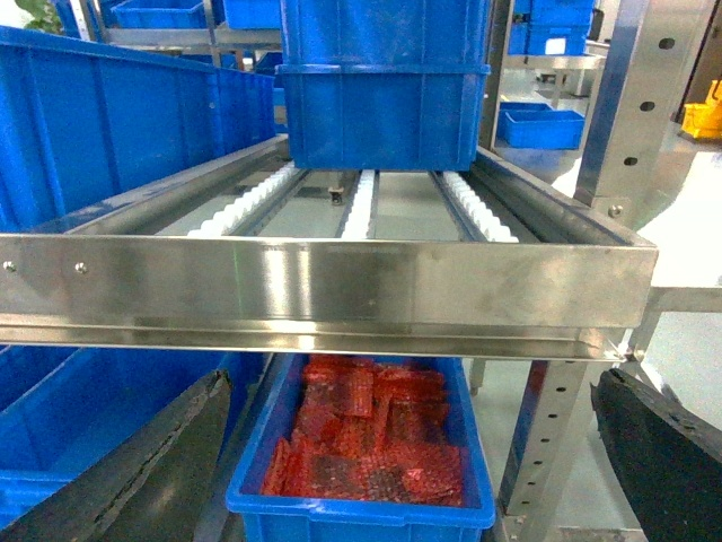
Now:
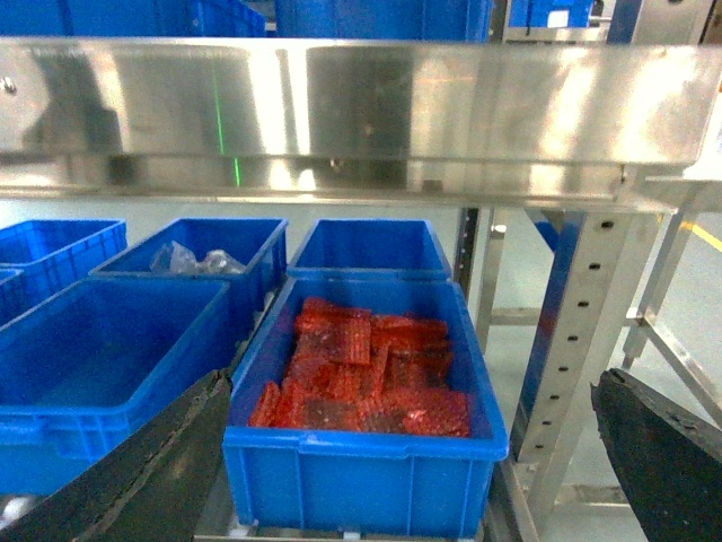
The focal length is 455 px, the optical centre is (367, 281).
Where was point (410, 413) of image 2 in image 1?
[408, 471]
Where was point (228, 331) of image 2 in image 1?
[240, 378]
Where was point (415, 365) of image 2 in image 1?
[414, 415]
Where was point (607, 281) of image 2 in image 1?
[583, 370]
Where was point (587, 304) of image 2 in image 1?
[565, 388]
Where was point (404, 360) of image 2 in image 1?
[404, 411]
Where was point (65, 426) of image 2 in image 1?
hidden
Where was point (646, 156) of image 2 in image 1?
[598, 322]
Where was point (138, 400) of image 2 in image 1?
hidden
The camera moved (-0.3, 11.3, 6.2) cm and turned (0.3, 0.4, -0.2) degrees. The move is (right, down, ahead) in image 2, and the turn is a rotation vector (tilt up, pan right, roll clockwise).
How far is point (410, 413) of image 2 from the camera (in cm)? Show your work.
Match in image 1: (408, 471)
Lens distortion: small
Without the rotation = (408, 471) rotated by (-0.3, -0.4, 0.2) degrees = (404, 474)
Disparity in y = 474 - 413 = 61 px
Pixels from centre = 474 - 281 = 193 px
Depth = (focal length * move down - pixels from centre * move ahead) / disparity = (455 * 11.3 - 193 * 6.2) / 61 = (5141.5 - 1196.6) / 61 = 3944.9 / 61 = 64.7 cm
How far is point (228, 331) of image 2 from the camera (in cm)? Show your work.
Match in image 1: (240, 378)
Lens distortion: small
Without the rotation = (240, 378) rotated by (-0.3, -0.4, 0.2) degrees = (236, 380)
Disparity in y = 380 - 331 = 49 px
Pixels from centre = 380 - 281 = 99 px
Depth = (focal length * move down - pixels from centre * move ahead) / disparity = (455 * 11.3 - 99 * 6.2) / 49 = (5141.5 - 613.8) / 49 = 4527.7 / 49 = 92.4 cm
